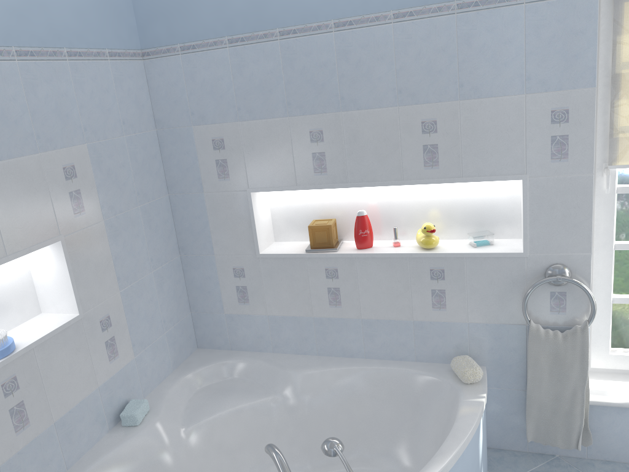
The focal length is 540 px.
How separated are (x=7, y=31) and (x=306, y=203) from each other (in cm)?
147

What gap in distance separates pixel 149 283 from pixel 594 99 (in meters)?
2.10

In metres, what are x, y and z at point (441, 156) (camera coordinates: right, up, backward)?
(0.54, 0.34, -2.33)

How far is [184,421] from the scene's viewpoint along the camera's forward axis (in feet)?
8.33

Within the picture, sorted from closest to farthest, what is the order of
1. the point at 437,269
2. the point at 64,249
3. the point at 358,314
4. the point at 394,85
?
1. the point at 64,249
2. the point at 394,85
3. the point at 437,269
4. the point at 358,314

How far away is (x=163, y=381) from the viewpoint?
274cm

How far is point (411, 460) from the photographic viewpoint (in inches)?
99.1

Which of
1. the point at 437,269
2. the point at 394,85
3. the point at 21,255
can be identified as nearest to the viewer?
the point at 21,255

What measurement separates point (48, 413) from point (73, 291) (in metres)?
0.47

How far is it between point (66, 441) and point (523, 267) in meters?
2.01

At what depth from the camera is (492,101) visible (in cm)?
220

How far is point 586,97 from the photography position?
6.85 ft

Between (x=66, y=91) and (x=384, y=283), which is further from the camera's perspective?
(x=384, y=283)

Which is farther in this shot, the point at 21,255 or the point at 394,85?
the point at 394,85

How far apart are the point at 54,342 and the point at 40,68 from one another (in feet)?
3.42

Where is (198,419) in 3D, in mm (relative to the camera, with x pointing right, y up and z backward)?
(-541, -857, -2546)

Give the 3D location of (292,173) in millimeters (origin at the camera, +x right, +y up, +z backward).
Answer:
(-106, 297, -2569)

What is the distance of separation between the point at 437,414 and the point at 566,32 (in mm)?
1682

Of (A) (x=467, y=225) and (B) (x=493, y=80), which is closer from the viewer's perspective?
(B) (x=493, y=80)

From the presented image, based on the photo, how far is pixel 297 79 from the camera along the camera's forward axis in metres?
2.43

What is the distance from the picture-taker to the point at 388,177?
243 cm

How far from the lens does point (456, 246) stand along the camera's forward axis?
8.25ft

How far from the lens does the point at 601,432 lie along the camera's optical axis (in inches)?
96.9
